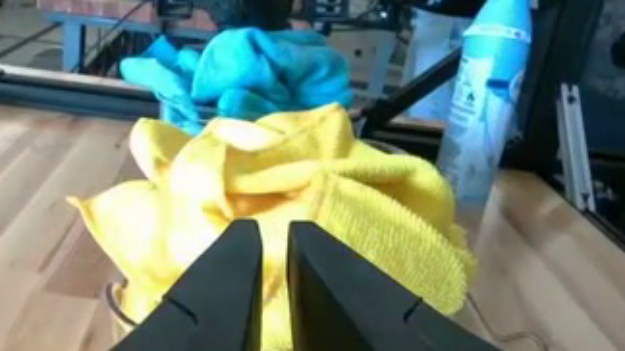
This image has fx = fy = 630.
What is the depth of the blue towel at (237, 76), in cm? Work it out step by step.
Real size ≈ 17.7 cm
Edge pixels: (150, 89), (345, 61)
Size in pixels = √((345 − 150)² + (89 − 61)²) = 197 px
Distance from the camera = focal length × real size / size in pixels = 630 × 17.7 / 197 = 56.6 cm
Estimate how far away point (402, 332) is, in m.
0.067
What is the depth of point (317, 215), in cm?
24.0
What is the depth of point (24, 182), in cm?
56.7
